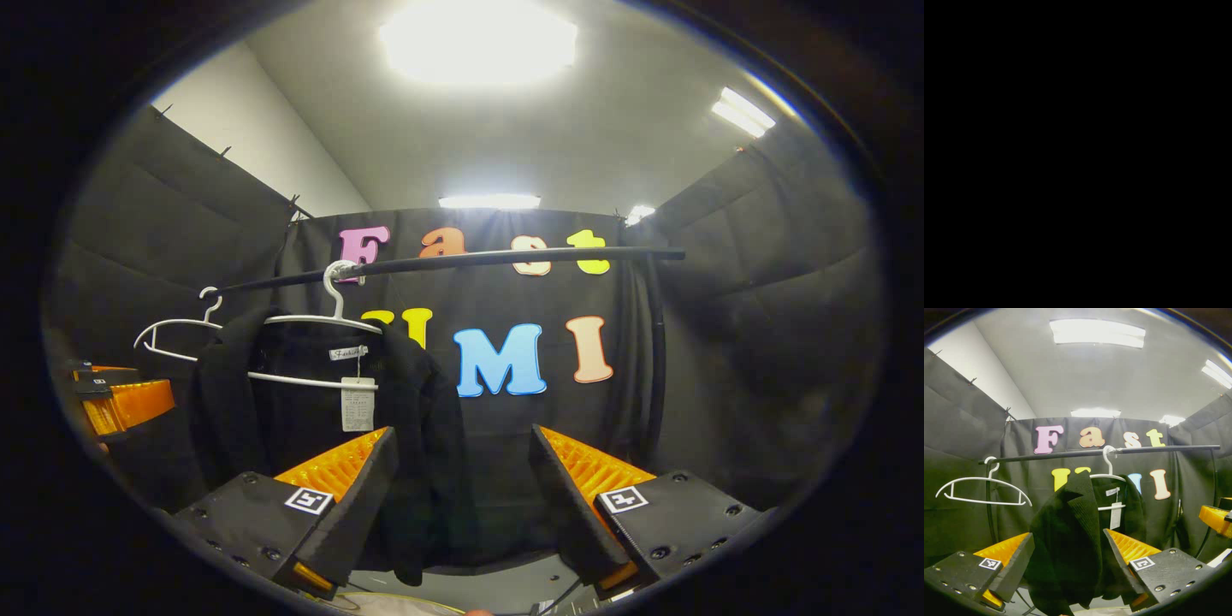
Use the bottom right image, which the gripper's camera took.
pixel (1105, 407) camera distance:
2.92 m
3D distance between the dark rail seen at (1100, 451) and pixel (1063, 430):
1.02 m
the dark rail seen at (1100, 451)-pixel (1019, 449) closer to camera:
the dark rail seen at (1100, 451)
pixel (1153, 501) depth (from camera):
1.12 m
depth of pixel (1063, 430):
1.37 m
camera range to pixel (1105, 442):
1.30 m
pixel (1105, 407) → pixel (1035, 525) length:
3.20 m
